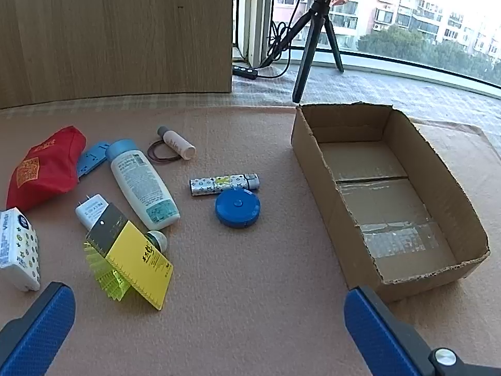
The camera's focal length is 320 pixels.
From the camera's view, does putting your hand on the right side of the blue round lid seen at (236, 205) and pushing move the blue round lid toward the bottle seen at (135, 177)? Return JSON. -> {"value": "yes"}
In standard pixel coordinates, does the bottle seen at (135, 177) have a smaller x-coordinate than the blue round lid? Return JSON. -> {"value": "yes"}
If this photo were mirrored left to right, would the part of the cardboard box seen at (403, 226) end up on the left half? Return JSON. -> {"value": "yes"}
